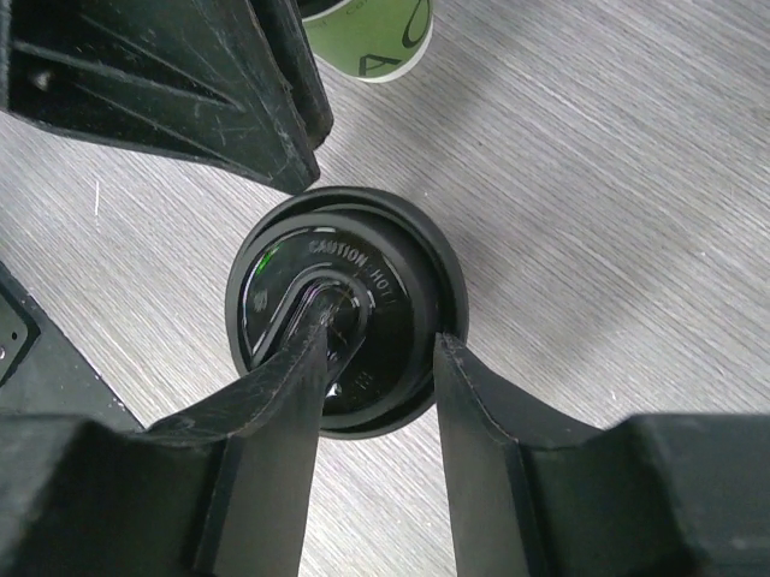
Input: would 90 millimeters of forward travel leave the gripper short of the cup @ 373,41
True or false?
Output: True.
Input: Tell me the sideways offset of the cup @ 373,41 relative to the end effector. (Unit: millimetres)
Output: left: 4
